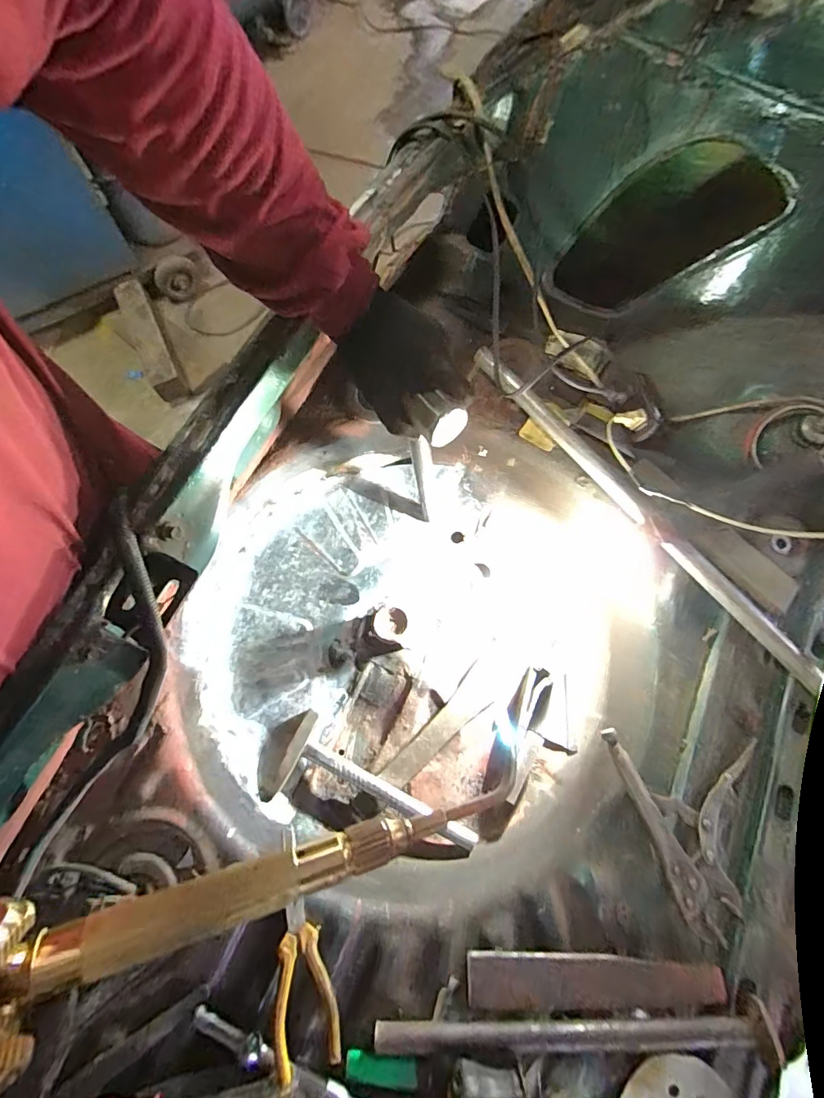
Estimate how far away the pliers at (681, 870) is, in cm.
51.2
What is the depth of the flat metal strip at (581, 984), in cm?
45.9
